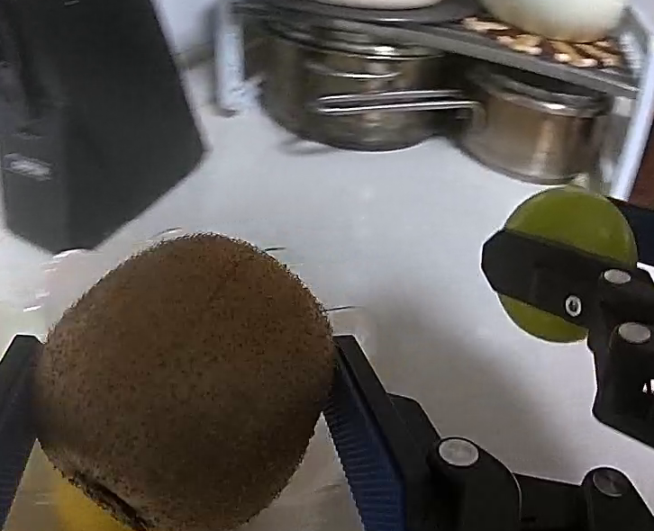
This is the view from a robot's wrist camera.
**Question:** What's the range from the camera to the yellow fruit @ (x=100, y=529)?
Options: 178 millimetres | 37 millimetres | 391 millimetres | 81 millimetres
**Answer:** 178 millimetres

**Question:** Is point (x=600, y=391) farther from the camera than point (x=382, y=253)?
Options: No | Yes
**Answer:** No

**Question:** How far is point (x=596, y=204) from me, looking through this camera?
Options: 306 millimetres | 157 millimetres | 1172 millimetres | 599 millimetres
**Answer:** 157 millimetres

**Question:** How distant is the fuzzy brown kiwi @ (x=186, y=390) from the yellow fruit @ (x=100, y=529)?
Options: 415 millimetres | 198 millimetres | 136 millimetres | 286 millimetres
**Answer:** 136 millimetres

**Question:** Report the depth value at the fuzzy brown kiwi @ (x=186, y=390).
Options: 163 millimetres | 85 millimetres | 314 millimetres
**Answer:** 85 millimetres

